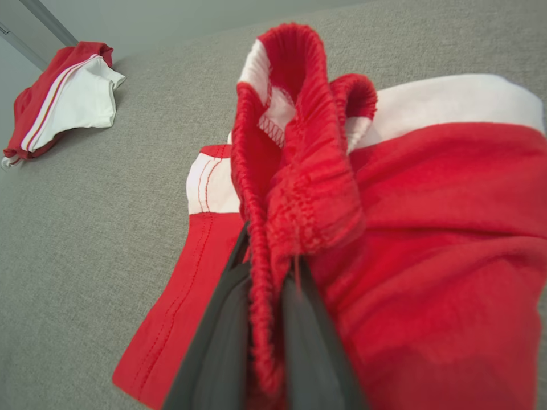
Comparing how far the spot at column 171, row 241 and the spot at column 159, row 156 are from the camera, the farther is the spot at column 159, row 156.
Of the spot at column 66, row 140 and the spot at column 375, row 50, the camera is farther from the spot at column 66, row 140.
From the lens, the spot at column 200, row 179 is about 18.6 centimeters away.
